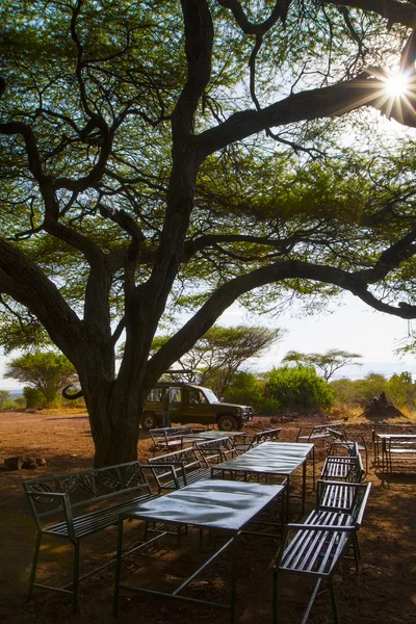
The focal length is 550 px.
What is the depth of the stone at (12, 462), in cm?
961.7
